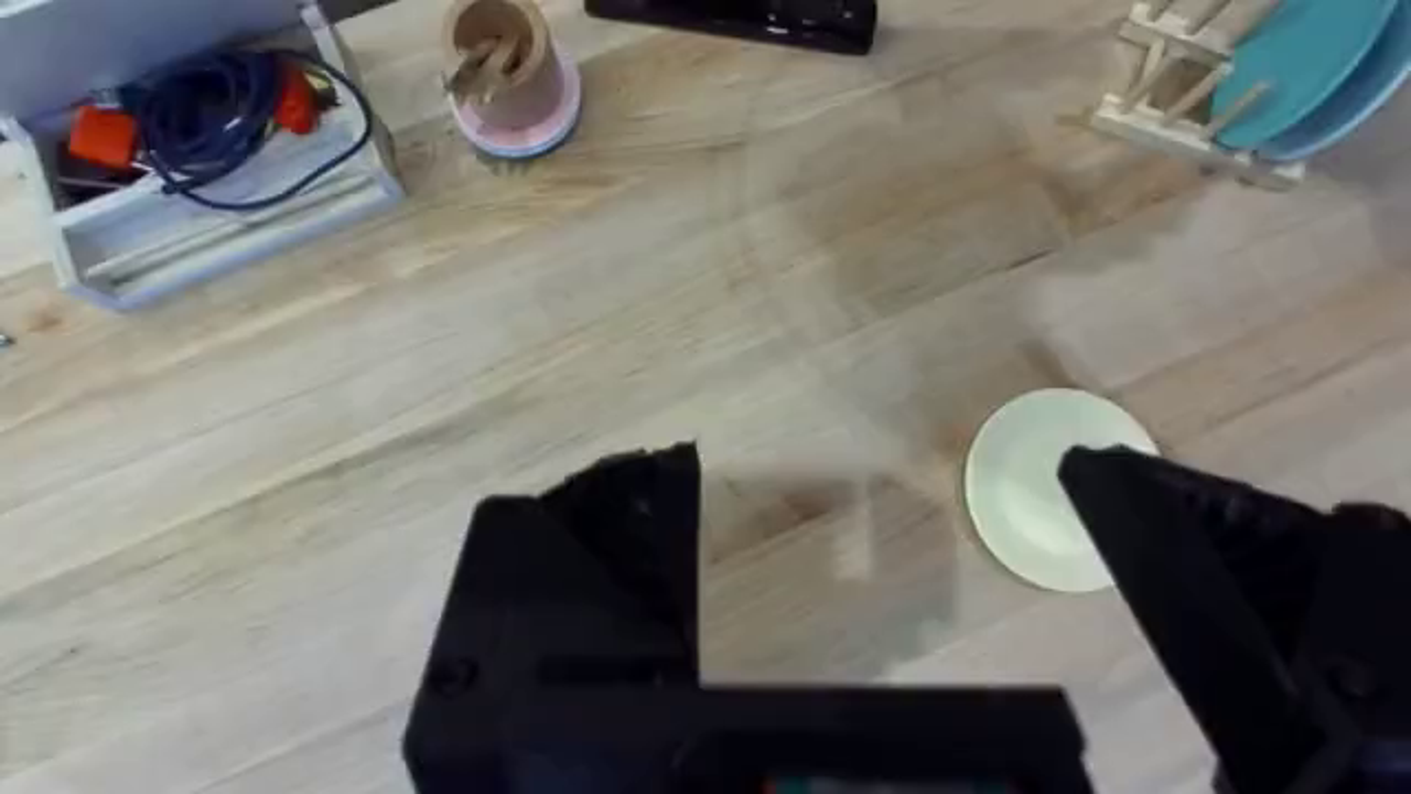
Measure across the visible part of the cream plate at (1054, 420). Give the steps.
Physical size ≈ 11.1 cm
Edges: (1021, 575), (1082, 393)
Size in the image = √((1082 - 1021)² + (575 - 393)²) = 192 px
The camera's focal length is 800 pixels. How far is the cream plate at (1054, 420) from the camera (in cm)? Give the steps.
Distance = focal length × physical size / size in the image = 800 × 11.1 / 192 = 46.2 cm
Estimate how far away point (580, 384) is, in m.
0.471
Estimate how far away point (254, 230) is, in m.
0.479
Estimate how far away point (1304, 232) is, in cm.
49.3
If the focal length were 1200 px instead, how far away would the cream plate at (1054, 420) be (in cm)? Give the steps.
Distance = focal length × physical size / size in the image = 1200 × 11.1 / 192 = 69.4 cm
